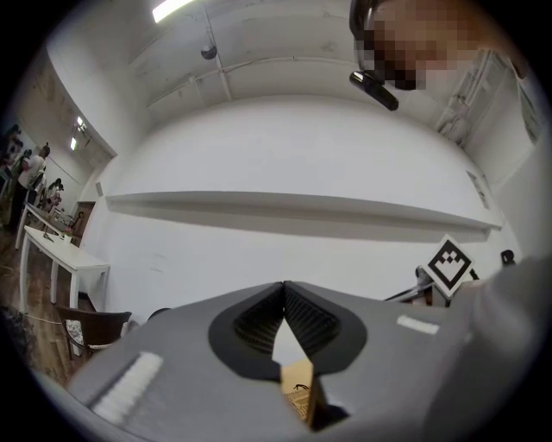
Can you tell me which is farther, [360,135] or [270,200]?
[360,135]

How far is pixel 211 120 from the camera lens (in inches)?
43.80

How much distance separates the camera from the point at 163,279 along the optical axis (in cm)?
62.2

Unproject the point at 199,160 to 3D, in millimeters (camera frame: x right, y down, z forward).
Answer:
(-564, -430, 802)

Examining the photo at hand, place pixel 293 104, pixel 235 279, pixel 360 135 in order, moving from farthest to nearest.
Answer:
pixel 293 104
pixel 360 135
pixel 235 279

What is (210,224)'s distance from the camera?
0.755 metres

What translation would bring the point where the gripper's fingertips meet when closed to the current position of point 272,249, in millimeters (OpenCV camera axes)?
(-35, 99, 557)

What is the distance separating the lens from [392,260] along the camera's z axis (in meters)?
0.569

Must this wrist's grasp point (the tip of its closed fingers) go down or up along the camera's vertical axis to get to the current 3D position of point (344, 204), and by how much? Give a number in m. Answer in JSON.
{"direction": "up", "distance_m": 0.133}

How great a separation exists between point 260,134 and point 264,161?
0.330 metres

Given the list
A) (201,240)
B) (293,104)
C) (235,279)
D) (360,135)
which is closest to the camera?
(235,279)

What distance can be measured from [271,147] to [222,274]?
0.817m

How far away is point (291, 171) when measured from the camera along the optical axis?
0.666 m

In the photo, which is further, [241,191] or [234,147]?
[234,147]

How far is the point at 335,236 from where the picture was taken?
0.662 meters

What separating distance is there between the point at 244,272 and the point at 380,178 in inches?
35.92

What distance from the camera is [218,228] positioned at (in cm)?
74.0

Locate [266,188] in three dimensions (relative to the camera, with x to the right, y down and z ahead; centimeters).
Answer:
(-6.0, -15.4, 62.7)

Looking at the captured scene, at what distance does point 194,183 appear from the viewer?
702mm

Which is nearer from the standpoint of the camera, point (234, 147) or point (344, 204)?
point (344, 204)

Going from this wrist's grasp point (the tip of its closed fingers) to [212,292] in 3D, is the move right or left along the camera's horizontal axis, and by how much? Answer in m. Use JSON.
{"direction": "left", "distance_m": 0.353}

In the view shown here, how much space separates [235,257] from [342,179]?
705mm

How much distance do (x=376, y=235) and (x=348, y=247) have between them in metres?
0.197

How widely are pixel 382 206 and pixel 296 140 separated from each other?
669mm

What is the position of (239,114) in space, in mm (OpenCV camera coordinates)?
(-399, -1084, 1087)

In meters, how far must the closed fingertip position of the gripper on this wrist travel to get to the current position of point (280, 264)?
0.548

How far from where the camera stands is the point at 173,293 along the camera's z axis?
1.923 ft
